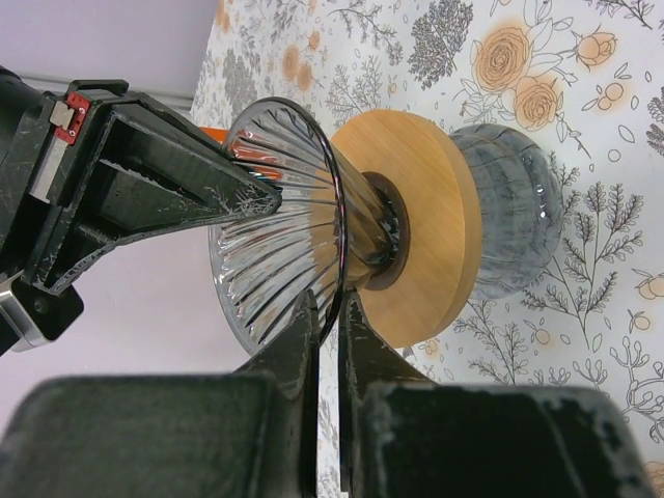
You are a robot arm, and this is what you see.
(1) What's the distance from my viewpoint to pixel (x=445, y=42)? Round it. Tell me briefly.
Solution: It's roughly 29 cm from the lens.
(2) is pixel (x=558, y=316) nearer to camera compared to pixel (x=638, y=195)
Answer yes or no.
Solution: no
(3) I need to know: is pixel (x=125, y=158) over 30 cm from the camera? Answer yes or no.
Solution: no
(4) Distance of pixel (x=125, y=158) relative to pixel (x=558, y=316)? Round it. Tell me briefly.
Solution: Best guess: 25 cm.
